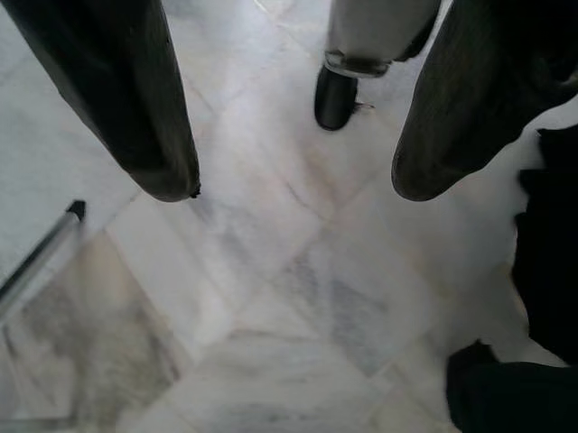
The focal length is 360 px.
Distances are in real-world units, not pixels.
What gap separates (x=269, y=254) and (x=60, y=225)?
35.3 cm

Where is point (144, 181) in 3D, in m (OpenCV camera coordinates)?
(-0.036, -0.010, 0.089)

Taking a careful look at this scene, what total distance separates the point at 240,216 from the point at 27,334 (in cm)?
46.3

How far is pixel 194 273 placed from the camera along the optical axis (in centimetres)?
65.4

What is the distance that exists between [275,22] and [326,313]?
0.515 metres

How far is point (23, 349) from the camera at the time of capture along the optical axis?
677mm

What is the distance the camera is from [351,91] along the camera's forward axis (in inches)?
22.66

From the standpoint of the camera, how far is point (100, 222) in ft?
2.141

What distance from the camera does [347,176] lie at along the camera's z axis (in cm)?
63.0

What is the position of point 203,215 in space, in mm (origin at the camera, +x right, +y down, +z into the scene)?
(-155, -11, 646)

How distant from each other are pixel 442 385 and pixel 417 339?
0.317ft

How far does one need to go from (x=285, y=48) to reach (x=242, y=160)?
204mm

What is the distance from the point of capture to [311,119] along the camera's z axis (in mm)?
625

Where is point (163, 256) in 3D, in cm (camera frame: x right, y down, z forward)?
(-23.0, 6.4, 65.4)

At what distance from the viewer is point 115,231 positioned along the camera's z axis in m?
0.653

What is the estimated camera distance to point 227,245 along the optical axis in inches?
25.53

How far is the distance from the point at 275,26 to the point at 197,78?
16.2 cm

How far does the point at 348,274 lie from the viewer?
64.2 centimetres
